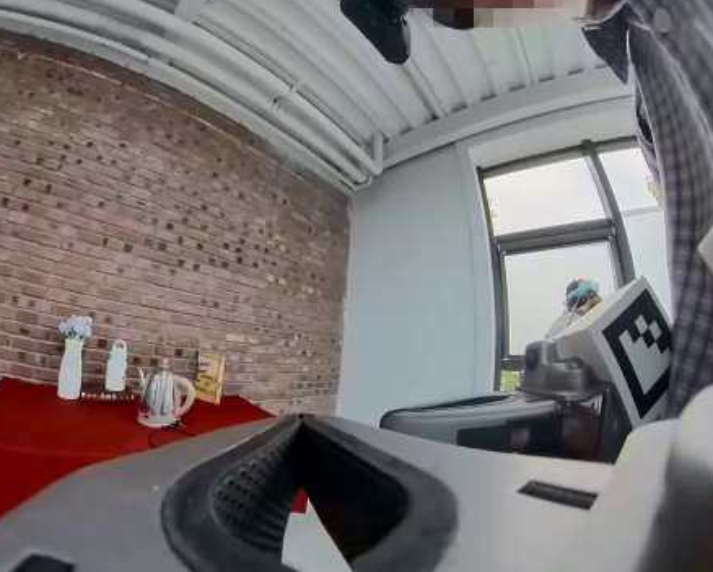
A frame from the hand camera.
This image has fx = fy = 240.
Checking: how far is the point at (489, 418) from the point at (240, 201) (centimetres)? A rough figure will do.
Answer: 158 cm
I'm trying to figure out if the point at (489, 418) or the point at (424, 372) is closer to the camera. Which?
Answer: The point at (489, 418)
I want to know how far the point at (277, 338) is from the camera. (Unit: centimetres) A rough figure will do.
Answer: 150 cm
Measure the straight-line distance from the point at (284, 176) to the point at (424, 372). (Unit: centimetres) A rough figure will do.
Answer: 170 cm
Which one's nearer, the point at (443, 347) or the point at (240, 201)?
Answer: The point at (240, 201)
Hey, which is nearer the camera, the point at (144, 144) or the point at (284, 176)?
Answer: The point at (144, 144)
